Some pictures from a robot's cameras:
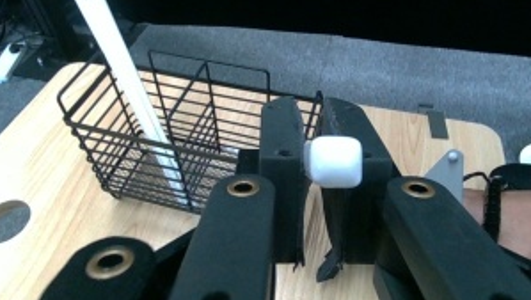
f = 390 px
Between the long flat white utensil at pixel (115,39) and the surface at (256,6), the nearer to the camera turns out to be the long flat white utensil at pixel (115,39).
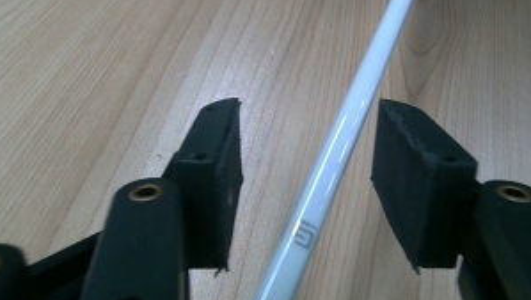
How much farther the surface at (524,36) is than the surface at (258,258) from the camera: 5.5 cm.
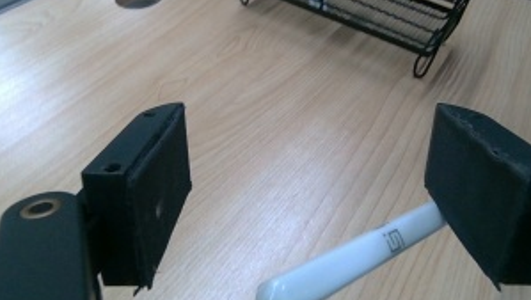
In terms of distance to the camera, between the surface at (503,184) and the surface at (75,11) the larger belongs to the surface at (75,11).
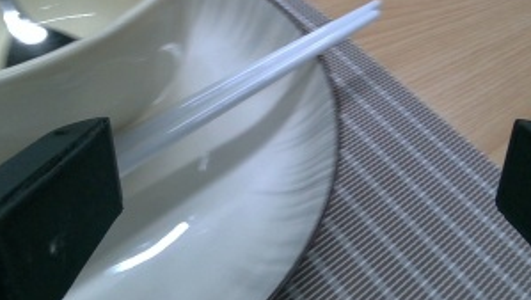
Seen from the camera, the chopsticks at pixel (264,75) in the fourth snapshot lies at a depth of 14.2 cm.
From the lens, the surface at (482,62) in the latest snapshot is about 19.4 cm away.
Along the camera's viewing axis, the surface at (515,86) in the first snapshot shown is 139.2 cm out.
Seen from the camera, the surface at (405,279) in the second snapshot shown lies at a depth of 14.6 cm.
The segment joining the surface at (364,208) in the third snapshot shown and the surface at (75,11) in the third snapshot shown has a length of 34.1 cm.
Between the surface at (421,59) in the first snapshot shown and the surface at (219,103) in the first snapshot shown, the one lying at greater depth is the surface at (421,59) in the first snapshot shown.
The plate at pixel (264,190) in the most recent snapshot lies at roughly 13.8 cm from the camera.
